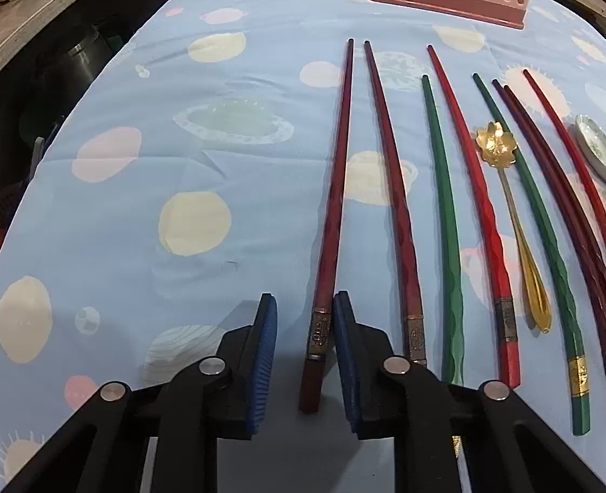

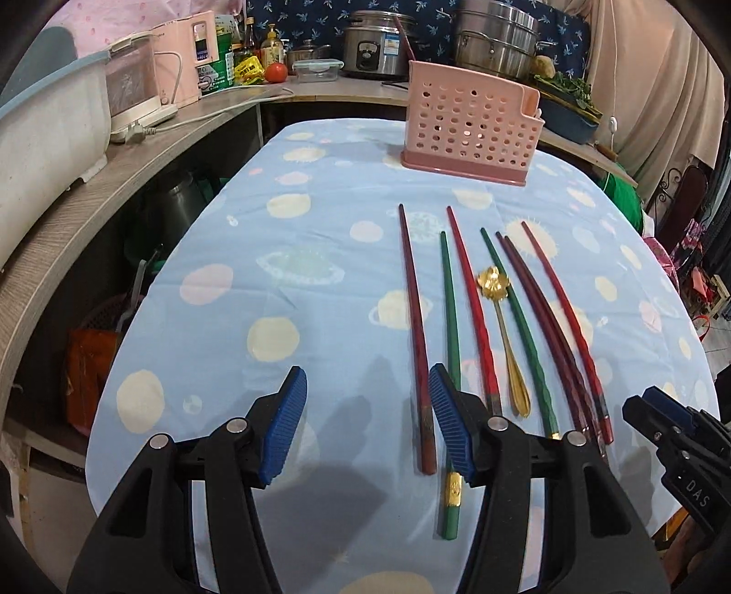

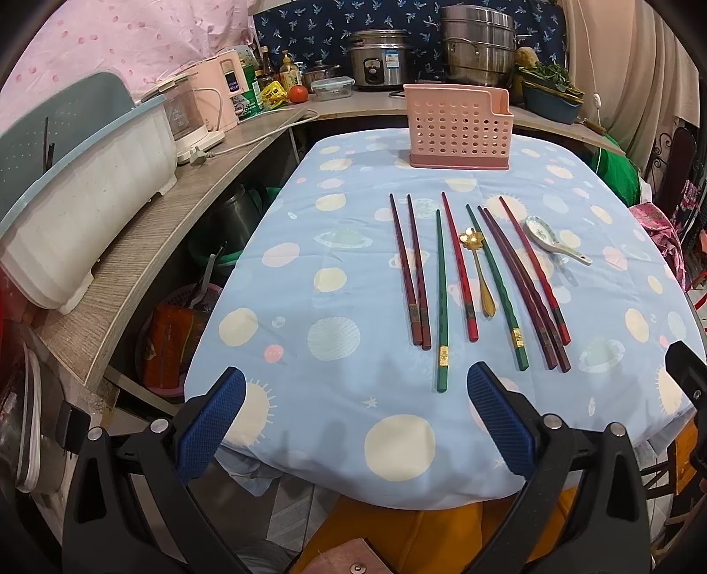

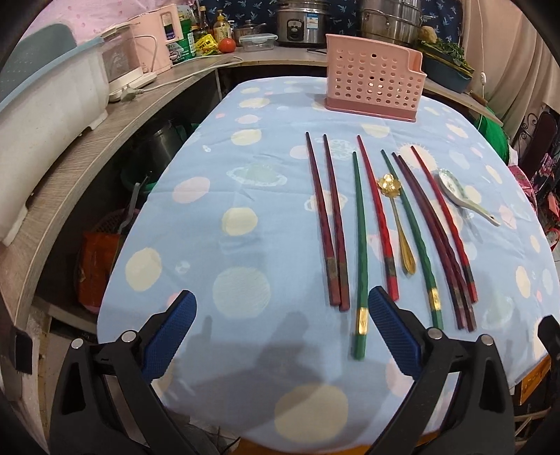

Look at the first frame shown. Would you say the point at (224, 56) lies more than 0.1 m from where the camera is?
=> Yes
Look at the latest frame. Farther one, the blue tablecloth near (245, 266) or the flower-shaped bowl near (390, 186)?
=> The flower-shaped bowl
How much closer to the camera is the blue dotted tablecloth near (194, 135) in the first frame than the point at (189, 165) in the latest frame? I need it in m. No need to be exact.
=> 0.09 m
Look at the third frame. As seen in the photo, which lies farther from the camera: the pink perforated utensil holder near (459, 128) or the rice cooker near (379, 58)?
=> The rice cooker
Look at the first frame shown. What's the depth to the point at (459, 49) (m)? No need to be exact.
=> 0.21 m
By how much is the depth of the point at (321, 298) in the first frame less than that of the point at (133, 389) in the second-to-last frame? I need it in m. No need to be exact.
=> 0.13 m
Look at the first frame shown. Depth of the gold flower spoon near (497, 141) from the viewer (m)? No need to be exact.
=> 0.16 m
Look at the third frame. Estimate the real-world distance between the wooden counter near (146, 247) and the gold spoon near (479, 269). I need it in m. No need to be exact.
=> 0.41 m
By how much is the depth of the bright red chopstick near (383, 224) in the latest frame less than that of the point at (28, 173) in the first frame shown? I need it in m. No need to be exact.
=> 0.18 m
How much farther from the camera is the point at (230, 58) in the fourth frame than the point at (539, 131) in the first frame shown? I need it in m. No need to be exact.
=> 0.33 m
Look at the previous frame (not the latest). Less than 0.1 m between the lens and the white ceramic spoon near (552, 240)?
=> No
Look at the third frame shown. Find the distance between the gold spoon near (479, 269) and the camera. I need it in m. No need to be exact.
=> 0.27 m
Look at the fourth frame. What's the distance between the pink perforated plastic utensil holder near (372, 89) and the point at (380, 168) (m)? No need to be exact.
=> 0.18 m
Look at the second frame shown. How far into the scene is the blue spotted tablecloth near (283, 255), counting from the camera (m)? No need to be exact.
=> 0.22 m
